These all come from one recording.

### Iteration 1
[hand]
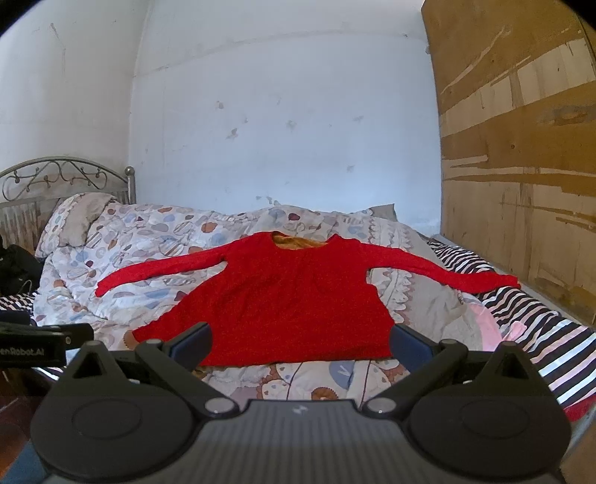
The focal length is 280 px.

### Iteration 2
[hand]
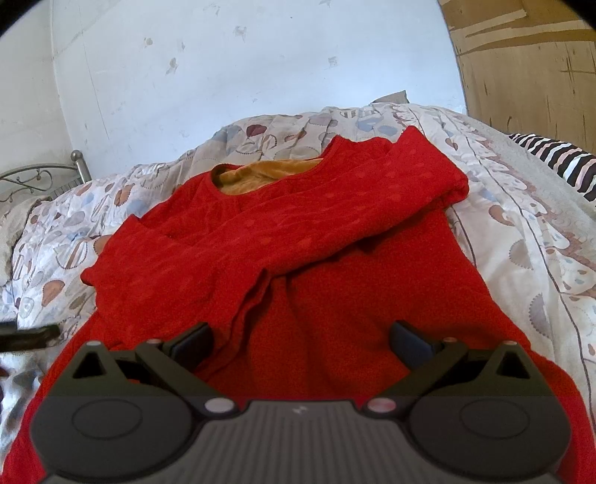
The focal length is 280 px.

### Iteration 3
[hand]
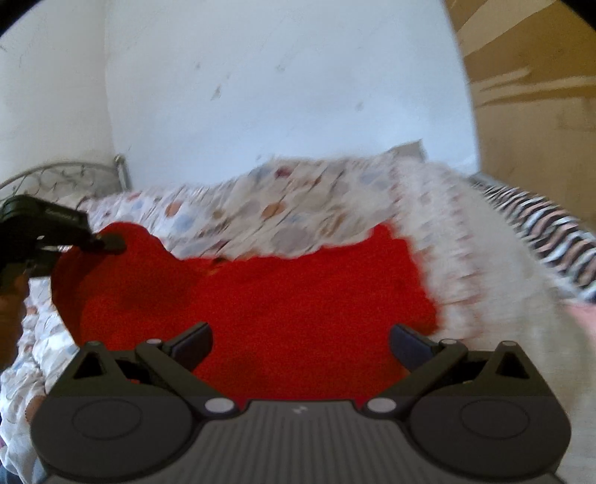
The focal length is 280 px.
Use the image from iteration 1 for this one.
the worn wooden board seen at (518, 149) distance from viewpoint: 71.2 cm
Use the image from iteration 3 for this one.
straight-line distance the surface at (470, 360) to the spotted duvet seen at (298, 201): 53.3 cm
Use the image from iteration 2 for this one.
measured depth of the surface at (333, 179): 28.4 cm
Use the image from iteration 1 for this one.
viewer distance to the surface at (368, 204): 172.9 cm
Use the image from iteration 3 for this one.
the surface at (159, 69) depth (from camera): 134.7 cm
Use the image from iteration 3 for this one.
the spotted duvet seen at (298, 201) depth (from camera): 58.0 cm
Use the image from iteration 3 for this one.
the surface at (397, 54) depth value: 108.4 cm
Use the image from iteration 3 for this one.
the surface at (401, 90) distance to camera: 116.9 cm
